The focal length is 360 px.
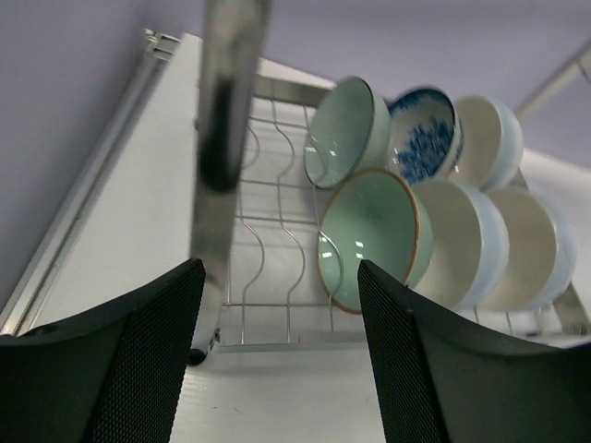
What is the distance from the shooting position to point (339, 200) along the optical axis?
0.34 metres

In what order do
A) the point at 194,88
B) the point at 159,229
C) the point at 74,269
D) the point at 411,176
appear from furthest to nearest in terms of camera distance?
the point at 194,88 → the point at 411,176 → the point at 159,229 → the point at 74,269

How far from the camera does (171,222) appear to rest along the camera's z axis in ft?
1.20

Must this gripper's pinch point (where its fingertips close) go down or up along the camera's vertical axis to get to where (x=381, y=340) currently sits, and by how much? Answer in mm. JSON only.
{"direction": "down", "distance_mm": 18}

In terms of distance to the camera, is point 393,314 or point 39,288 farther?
point 39,288

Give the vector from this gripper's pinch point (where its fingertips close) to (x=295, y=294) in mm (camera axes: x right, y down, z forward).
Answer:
(7, 53, 213)

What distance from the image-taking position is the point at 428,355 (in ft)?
0.24

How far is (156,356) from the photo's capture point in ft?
0.33

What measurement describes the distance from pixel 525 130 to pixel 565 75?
0.446ft

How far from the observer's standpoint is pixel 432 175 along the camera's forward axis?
37.7cm

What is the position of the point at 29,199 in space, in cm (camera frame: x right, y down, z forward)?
(-23.9, -2.2, 32.2)

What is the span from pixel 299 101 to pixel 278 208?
0.14 m

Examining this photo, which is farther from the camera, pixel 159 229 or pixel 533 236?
pixel 159 229

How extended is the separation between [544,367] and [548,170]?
0.69 metres

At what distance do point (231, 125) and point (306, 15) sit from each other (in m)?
0.41

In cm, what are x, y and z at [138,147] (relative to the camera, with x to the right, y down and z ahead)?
(-17.3, -8.5, 39.9)

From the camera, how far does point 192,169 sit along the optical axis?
1.321 feet

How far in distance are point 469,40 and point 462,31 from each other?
0.056 ft

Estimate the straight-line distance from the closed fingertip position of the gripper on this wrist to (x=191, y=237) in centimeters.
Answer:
4.9

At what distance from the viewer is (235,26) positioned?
11.4 cm

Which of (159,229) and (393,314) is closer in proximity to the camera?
(393,314)

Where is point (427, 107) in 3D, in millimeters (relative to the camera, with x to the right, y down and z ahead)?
(144, -126, 388)

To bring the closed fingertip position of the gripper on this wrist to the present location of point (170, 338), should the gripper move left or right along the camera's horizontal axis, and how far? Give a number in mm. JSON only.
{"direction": "left", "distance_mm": 33}

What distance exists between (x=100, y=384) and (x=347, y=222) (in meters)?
0.28

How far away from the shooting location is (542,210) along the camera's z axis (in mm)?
303

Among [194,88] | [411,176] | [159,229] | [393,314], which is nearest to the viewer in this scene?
[393,314]

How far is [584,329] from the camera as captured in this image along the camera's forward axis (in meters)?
0.36
